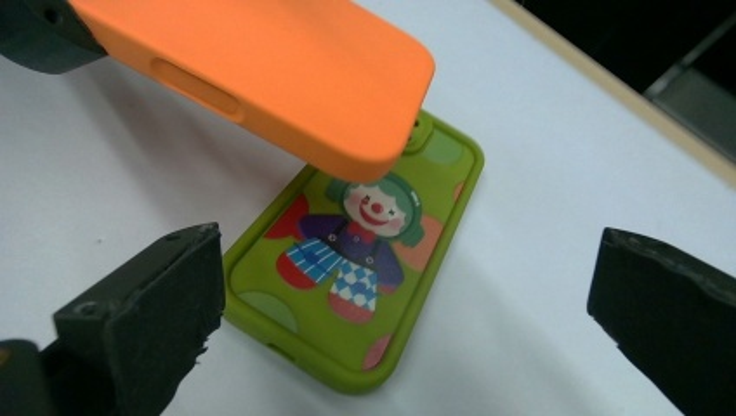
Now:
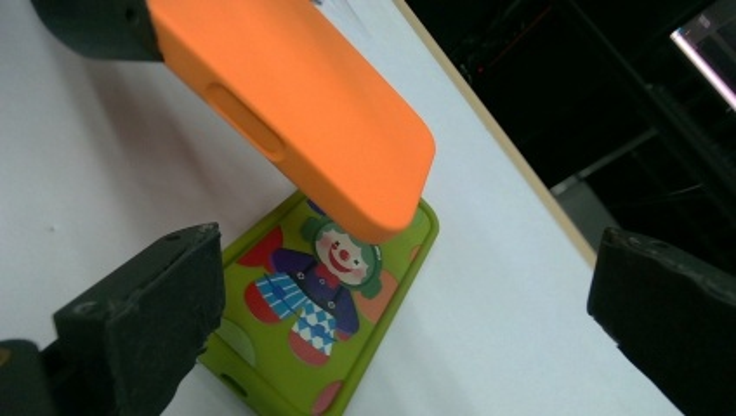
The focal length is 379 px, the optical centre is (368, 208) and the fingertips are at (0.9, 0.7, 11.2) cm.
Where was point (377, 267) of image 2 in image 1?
[416, 213]
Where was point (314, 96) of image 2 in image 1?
[270, 48]
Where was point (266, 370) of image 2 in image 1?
[309, 334]
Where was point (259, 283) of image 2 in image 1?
[290, 252]
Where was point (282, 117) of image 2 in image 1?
[232, 77]
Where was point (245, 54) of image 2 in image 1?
[185, 25]
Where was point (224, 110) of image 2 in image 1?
[175, 84]
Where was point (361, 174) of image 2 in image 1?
[336, 114]
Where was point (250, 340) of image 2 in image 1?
[289, 308]
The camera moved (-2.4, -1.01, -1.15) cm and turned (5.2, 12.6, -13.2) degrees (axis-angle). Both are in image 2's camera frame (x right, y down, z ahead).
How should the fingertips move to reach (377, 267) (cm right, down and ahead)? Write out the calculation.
Match in image 1: (416, 213)
Lens distortion: small
Without the rotation = (416, 213) rotated by (-5.2, -12.6, 13.2) degrees = (327, 249)
Parallax in x = 327 - 377 = -50 px
Pixels from centre = 327 - 368 = -41 px
Depth = (focal length * move right - pixels from centre * move ahead) / parallax = (379 * (-2.4) - (-41) * (-1.15)) / (-50) = (-909.6 - 47.15) / (-50) = -956.75 / (-50) = 19.1 cm
Right of the camera = (x - centre x) * depth / focal length = (377 - 368) * 19.1 / 379 = 0.5 cm
Down from the camera = (y - centre y) * depth / focal length = (267 - 208) * 19.1 / 379 = 3.0 cm
Offset = (right, down, depth) - fingertips = (0.5, 3.0, 19.1) - (0.9, 0.7, 11.2) = (-0.4, 2.3, 7.9) cm
Between the fingers? no
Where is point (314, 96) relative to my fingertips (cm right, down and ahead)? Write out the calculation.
Match in image 1: (270, 48)
Lens distortion: small
Without the rotation = (270, 48) rotated by (-5.2, -12.6, 13.2) degrees = (219, 49)
Parallax in x = 219 - 314 = -95 px
Pixels from centre = 219 - 368 = -149 px
Depth = (focal length * move right - pixels from centre * move ahead) / parallax = (379 * (-2.4) - (-149) * (-1.15)) / (-95) = (-909.6 - 171.35) / (-95) = -1080.95 / (-95) = 11.4 cm
Right of the camera = (x - centre x) * depth / focal length = (314 - 368) * 11.4 / 379 = -1.6 cm
Down from the camera = (y - centre y) * depth / focal length = (96 - 208) * 11.4 / 379 = -3.4 cm
Offset = (right, down, depth) - fingertips = (-1.6, -3.4, 11.4) - (0.9, 0.7, 11.2) = (-2.5, -4.1, 0.2) cm
Between the fingers? no
